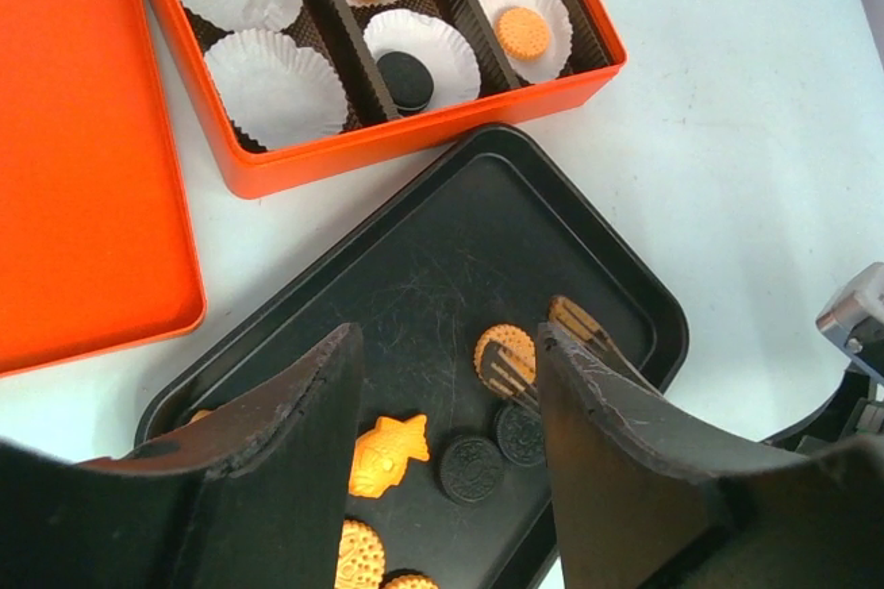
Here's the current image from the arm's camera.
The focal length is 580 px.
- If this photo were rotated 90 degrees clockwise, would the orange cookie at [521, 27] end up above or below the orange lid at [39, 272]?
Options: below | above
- below
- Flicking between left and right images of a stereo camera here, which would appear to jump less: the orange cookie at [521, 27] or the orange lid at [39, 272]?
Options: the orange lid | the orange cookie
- the orange cookie
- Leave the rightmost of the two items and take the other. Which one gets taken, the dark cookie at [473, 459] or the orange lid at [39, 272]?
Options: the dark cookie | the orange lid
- the orange lid
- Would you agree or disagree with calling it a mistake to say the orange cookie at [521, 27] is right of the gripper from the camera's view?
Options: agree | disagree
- disagree
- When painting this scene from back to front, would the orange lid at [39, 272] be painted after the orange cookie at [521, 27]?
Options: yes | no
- yes
